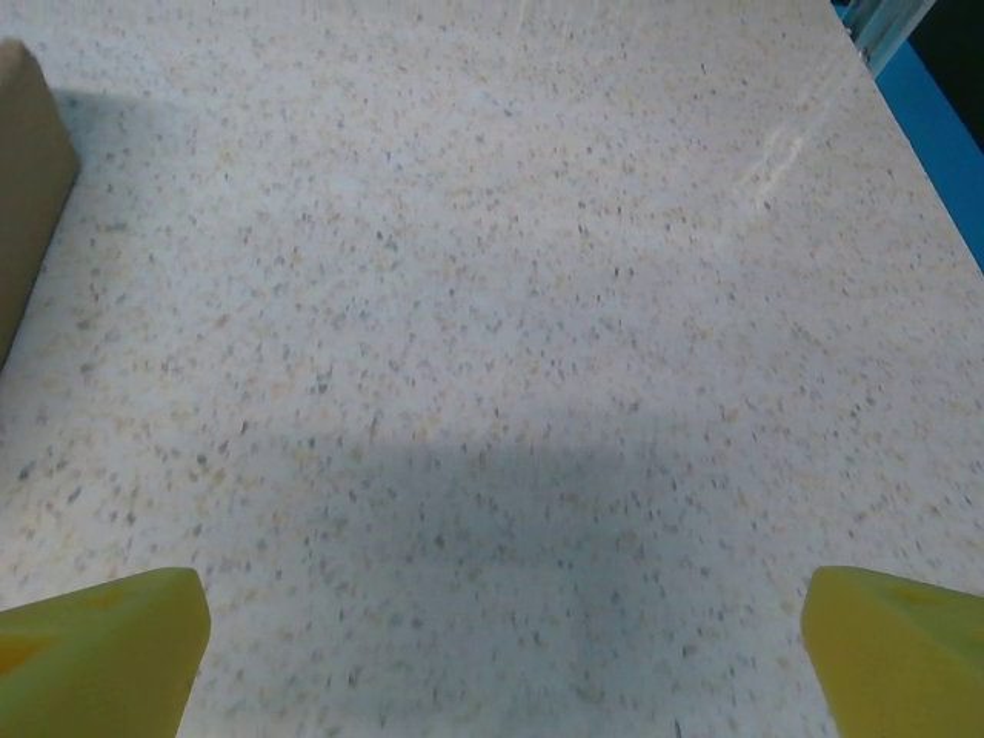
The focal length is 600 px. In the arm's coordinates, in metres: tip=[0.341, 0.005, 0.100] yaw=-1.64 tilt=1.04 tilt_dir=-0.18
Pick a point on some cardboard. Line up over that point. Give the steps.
Cardboard: pixel (39, 160)
Spot straight below the gripper: (442, 669)
Offset right in the image ~ -0.148 m
Offset up in the image ~ 0.150 m
Image right, in the arm's axes = (cos(yaw), sin(yaw)) = (cos(-1.64), sin(-1.64)) = (-0.069, -0.998)
Image up, in the arm's axes = (-sin(yaw), cos(yaw)) = (0.998, -0.069)
Move = offset right * image right + offset up * image up = -0.148 * (-0.069, -0.998) + 0.150 * (0.998, -0.069) = (0.160, 0.137) m
New position = tip + move = (0.341, 0.005) + (0.160, 0.137) = (0.501, 0.142) m
Distance to move = sqrt(0.160**2 + 0.137**2) = 0.211 m
Already lined up (within 0.02 m)? 0.211 >= 0.02, so no
